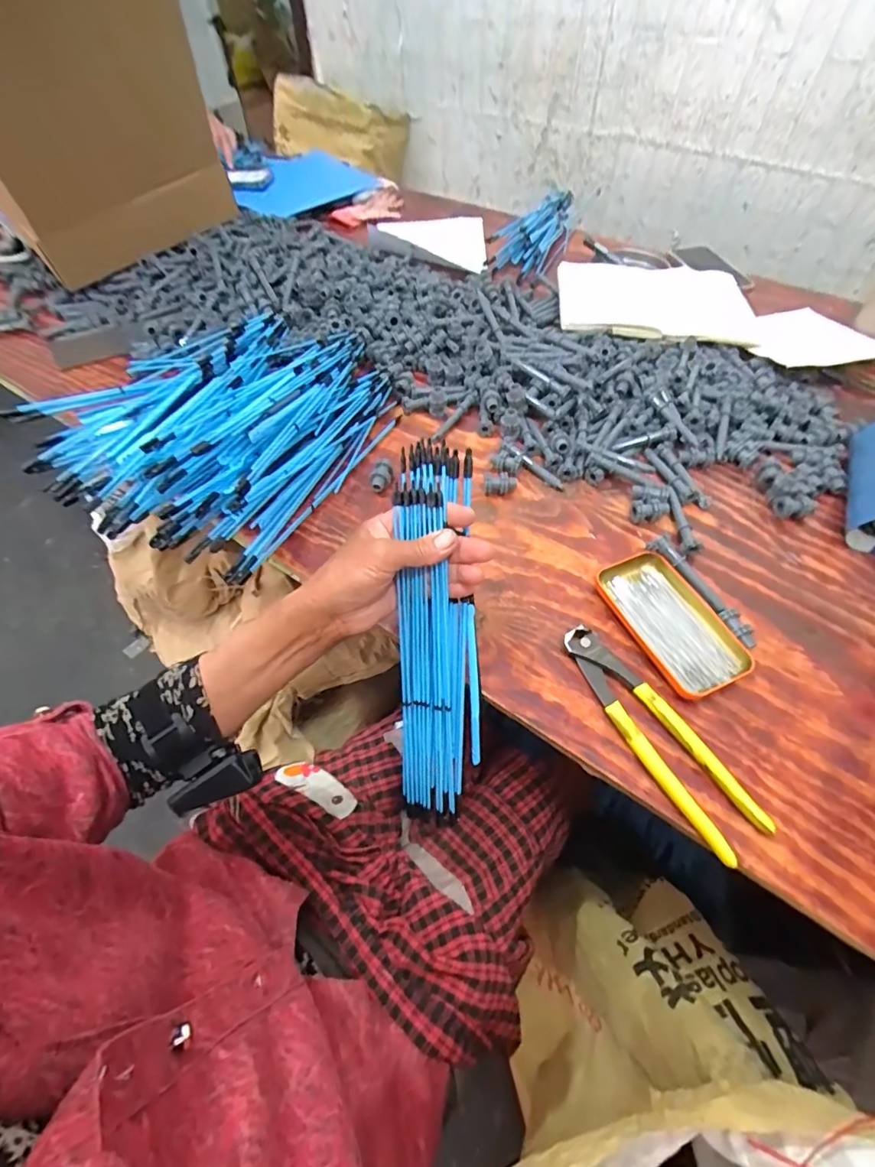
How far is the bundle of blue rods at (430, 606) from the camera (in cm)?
43.4
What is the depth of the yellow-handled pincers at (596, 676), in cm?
40.3
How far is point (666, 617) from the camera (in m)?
0.450
